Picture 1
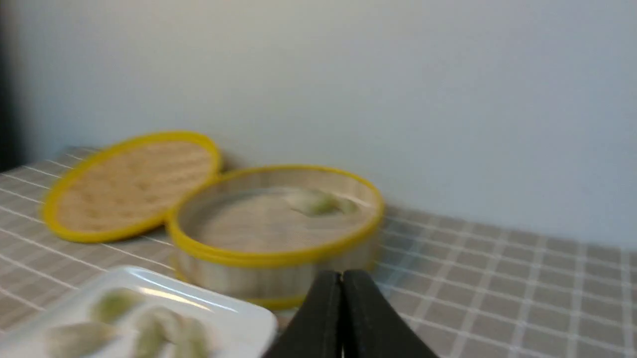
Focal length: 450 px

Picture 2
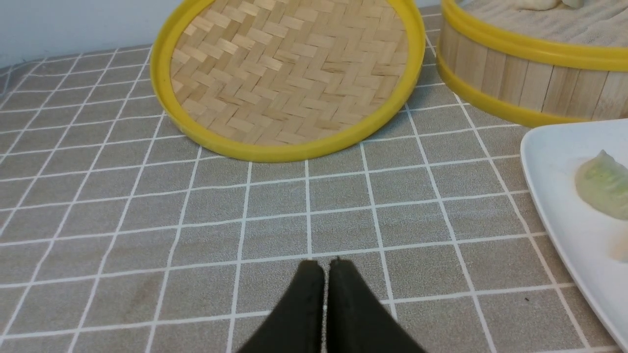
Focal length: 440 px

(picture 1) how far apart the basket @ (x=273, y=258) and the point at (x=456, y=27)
30.3 cm

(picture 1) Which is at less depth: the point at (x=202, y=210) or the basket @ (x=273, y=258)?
the basket @ (x=273, y=258)

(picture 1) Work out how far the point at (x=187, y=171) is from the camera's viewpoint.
58.4 cm

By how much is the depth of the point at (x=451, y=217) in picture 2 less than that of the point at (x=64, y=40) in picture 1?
41.1 cm

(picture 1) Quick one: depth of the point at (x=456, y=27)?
46.9 cm

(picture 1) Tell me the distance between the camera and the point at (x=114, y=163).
60.1 cm

